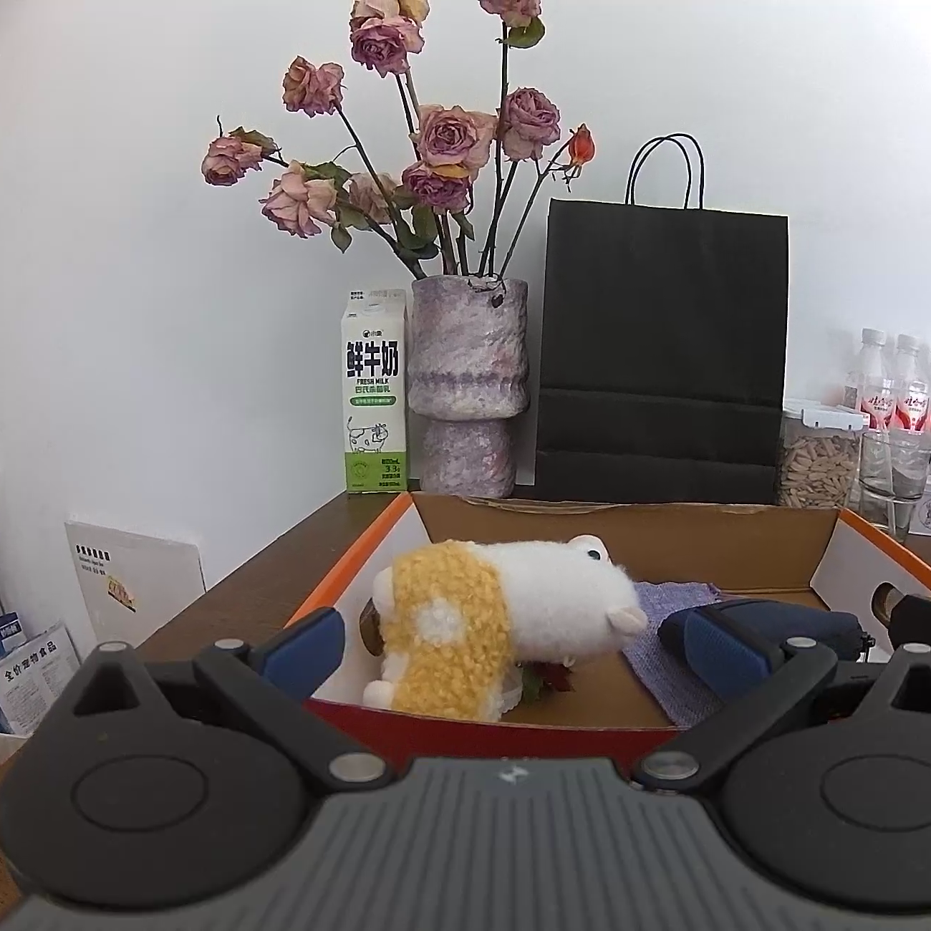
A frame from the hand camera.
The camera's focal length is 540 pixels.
the plush toy at <462, 612> depth value	211 mm
the milk carton at <374, 315> longest dimension	232 mm
Euclidean distance the box at <816, 557> to the plush toy at <462, 612>	297 mm
